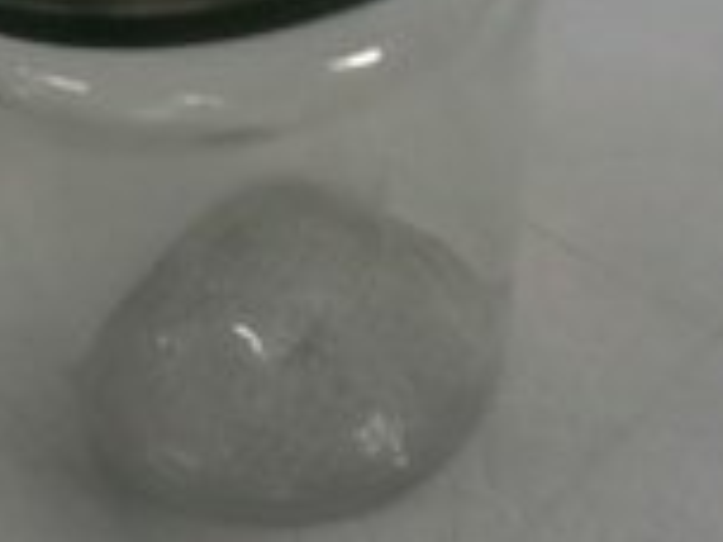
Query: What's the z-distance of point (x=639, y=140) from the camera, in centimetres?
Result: 21.4 cm
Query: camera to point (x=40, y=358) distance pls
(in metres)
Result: 0.186 m
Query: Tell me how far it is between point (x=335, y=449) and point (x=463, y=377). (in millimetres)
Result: 25 mm
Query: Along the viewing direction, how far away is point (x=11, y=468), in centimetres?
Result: 17.1 cm
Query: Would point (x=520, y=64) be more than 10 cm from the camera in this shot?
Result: Yes
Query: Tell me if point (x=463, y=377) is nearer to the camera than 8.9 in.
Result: Yes
